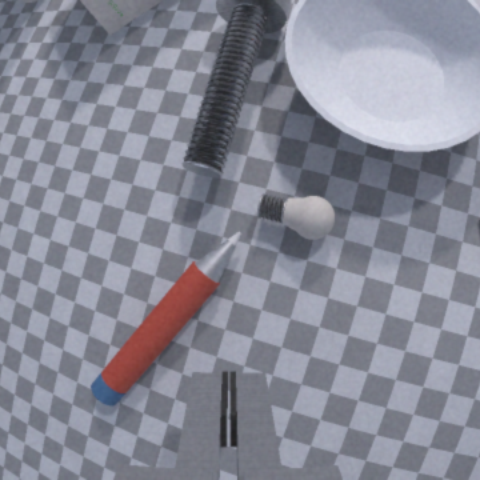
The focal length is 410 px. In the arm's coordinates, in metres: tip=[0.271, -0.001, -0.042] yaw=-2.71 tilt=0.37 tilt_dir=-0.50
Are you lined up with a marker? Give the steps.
Marker: at (163, 324)
Going straight down, the gripper lands at: (253, 363)
Error right in the image ~ -0.039 m
Error up in the image ~ 0.019 m
Image right, in the arm's axes = (cos(yaw), sin(yaw)) = (cos(-2.71), sin(-2.71)) = (-0.908, -0.418)
Image up, in the arm's axes = (-sin(yaw), cos(yaw)) = (0.418, -0.908)
Move = error right * image right + error up * image up = -0.039 * (-0.908, -0.418) + 0.019 * (0.418, -0.908) = (0.043, -0.001) m
Target = tip + move = (0.271, -0.001) + (0.043, -0.001) = (0.314, -0.002) m
Distance to move = sqrt(0.043**2 + (-0.001)**2) = 0.043 m
Lined up (within 0.02 m)? 0.043 >= 0.02, so no
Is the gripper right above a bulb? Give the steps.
Bulb: at (299, 214)
Going straight down, the gripper lands at: (253, 363)
Error right in the image ~ 0.022 m
Error up in the image ~ 0.067 m
Image right, in the arm's axes = (cos(yaw), sin(yaw)) = (cos(-2.71), sin(-2.71)) = (-0.908, -0.418)
Image up, in the arm's axes = (-sin(yaw), cos(yaw)) = (0.418, -0.908)
Move = error right * image right + error up * image up = 0.022 * (-0.908, -0.418) + 0.067 * (0.418, -0.908) = (0.008, -0.070) m
Target = tip + move = (0.271, -0.001) + (0.008, -0.070) = (0.279, -0.071) m
Distance to move = sqrt(0.008**2 + (-0.070)**2) = 0.070 m
Lined up (within 0.02 m)? 0.070 >= 0.02, so no
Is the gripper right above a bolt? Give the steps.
Bolt: at (231, 80)
Going straight down, the gripper lands at: (253, 363)
Error right in the image ~ -0.005 m
Error up in the image ~ 0.129 m
Image right, in the arm's axes = (cos(yaw), sin(yaw)) = (cos(-2.71), sin(-2.71)) = (-0.908, -0.418)
Image up, in the arm's axes = (-sin(yaw), cos(yaw)) = (0.418, -0.908)
Move = error right * image right + error up * image up = -0.005 * (-0.908, -0.418) + 0.129 * (0.418, -0.908) = (0.058, -0.115) m
Target = tip + move = (0.271, -0.001) + (0.058, -0.115) = (0.329, -0.116) m
Distance to move = sqrt(0.058**2 + (-0.115)**2) = 0.129 m
Lined up (within 0.02 m)? 0.129 >= 0.02, so no
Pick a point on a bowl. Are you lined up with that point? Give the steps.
Bowl: at (399, 68)
Going straight down, the gripper lands at: (253, 363)
Error right in the image ~ 0.077 m
Error up in the image ~ 0.144 m
Image right, in the arm's axes = (cos(yaw), sin(yaw)) = (cos(-2.71), sin(-2.71)) = (-0.908, -0.418)
Image up, in the arm's axes = (-sin(yaw), cos(yaw)) = (0.418, -0.908)
Move = error right * image right + error up * image up = 0.077 * (-0.908, -0.418) + 0.144 * (0.418, -0.908) = (-0.010, -0.163) m
Target = tip + move = (0.271, -0.001) + (-0.010, -0.163) = (0.261, -0.164) m
Distance to move = sqrt((-0.010)**2 + (-0.163)**2) = 0.163 m
Lined up (within 0.02 m)? 0.163 >= 0.02, so no
